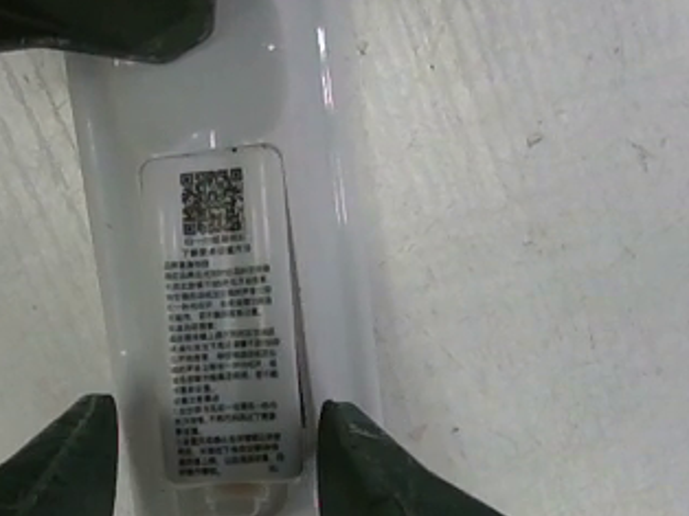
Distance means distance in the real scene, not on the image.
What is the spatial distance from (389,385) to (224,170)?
0.057 meters

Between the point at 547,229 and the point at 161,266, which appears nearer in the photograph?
the point at 161,266

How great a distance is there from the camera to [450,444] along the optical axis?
0.176 metres

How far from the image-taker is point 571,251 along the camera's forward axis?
171mm

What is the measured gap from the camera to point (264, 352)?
148 mm

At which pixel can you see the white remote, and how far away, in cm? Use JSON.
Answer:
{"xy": [231, 339], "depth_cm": 14.8}

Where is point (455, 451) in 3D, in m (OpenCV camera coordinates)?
(0.022, 0.039, 0.176)

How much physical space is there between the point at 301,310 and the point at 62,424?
4.6 cm

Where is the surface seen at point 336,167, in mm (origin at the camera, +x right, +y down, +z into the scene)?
(-2, -17, 167)

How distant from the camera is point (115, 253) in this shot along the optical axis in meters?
0.151

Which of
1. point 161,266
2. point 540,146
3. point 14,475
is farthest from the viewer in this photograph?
point 540,146

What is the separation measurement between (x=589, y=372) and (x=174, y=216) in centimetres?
8.7

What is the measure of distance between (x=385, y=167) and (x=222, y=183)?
3.6 cm

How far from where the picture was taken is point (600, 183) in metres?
0.170

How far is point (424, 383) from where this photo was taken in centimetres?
17.4

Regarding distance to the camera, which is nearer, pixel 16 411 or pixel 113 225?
pixel 113 225

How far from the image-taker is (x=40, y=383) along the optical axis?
0.172 m

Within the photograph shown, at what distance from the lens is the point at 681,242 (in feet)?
0.565
